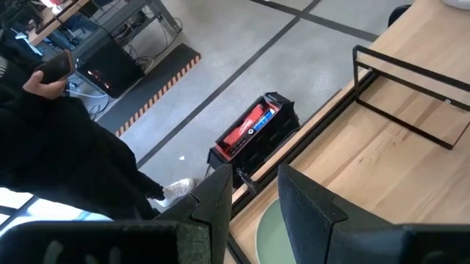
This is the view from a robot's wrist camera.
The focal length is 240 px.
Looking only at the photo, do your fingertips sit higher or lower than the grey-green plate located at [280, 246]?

higher

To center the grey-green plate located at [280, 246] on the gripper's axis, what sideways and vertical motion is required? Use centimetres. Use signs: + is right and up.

(7.7, -32.5)

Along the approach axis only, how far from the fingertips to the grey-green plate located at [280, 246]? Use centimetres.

27.7

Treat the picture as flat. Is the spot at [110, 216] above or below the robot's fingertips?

below

